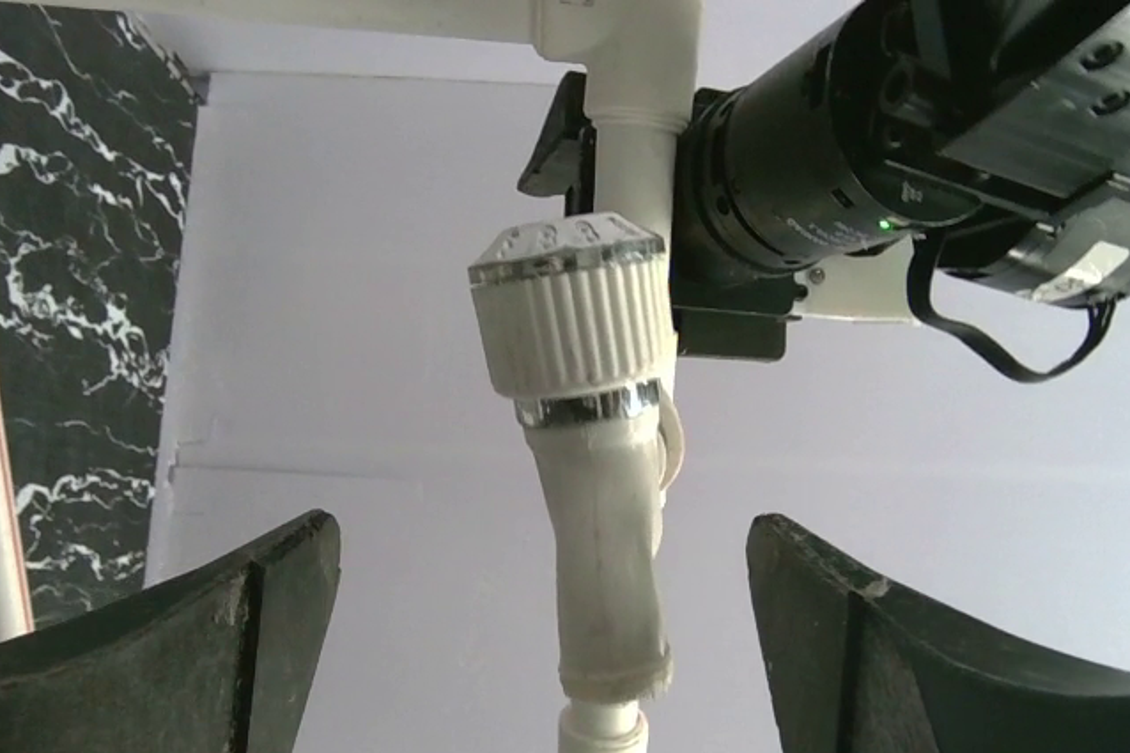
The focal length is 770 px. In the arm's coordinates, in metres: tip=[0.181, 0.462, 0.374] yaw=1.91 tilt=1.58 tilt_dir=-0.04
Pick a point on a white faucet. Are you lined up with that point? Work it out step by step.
White faucet: at (594, 514)
Spot straight below the gripper: (540, 523)
Gap right in the image ≈ 0.004 m
Gap up in the image ≈ -0.001 m
Image right, in the arm's axes = (cos(yaw), sin(yaw)) = (cos(1.91), sin(1.91)) = (-0.333, 0.943)
Image up, in the arm's axes = (-sin(yaw), cos(yaw)) = (-0.943, -0.333)
Move = gap right * image right + gap up * image up = 0.004 * (-0.333, 0.943) + (-0.001) * (-0.943, -0.333) = (0.000, 0.004) m
Target = tip + move = (0.181, 0.462) + (0.000, 0.004) = (0.181, 0.466) m
Distance to move = sqrt(0.000^2 + 0.004^2) = 0.004 m
Lined up (within 0.02 m)? 0.004 < 0.02, so yes
